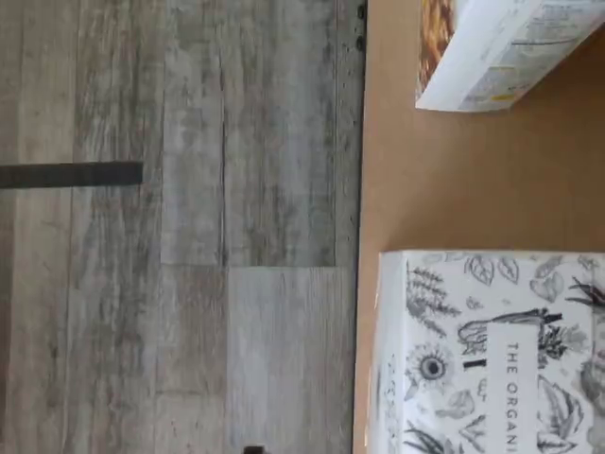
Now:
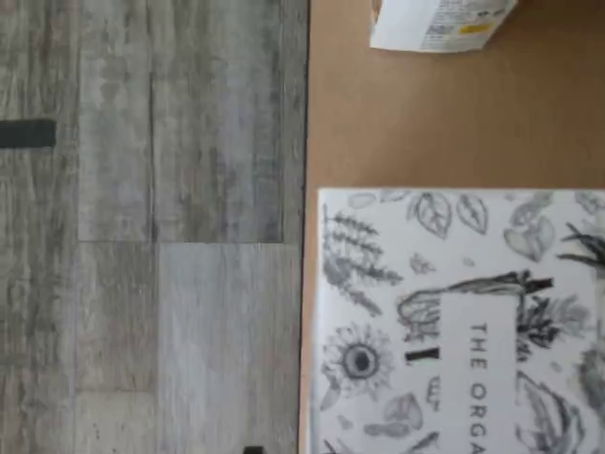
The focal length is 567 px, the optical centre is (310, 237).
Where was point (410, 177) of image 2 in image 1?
[449, 215]
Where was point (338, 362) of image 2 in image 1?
[417, 368]
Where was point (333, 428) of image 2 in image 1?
[413, 413]
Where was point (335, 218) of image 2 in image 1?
[414, 271]
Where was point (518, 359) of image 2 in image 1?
[539, 367]
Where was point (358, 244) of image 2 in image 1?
[430, 289]
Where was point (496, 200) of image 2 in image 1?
[525, 260]
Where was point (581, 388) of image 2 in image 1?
[581, 386]
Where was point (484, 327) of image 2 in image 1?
[516, 346]
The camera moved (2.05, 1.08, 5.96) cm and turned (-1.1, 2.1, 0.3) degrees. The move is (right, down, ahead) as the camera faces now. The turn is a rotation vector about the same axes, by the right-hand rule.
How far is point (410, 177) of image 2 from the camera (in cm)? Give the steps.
Same point in image 1: (449, 215)
Lens distortion: small
Without the rotation = (449, 215) rotated by (1.1, -2.1, -0.3) degrees = (427, 204)
Disparity in y = 204 - 177 = 27 px
Pixels from centre = 204 - 237 = -33 px
Depth = (focal length * move down - pixels from centre * move ahead) / disparity = (567 * 1.08 - (-33) * 5.96) / 27 = (612.36 - (-196.68)) / 27 = 809.04 / 27 = 30.0 cm
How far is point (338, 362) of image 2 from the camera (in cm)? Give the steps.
Same point in image 1: (417, 368)
Lens distortion: small
Without the rotation = (417, 368) rotated by (1.1, -2.1, -0.3) degrees = (396, 355)
Disparity in x = 396 - 338 = 58 px
Pixels from centre = 396 - 310 = 86 px
Depth = (focal length * move right - pixels from centre * move ahead) / disparity = (567 * 2.05 - 86 * 5.96) / 58 = (1162.35 - 512.56) / 58 = 649.79 / 58 = 11.2 cm
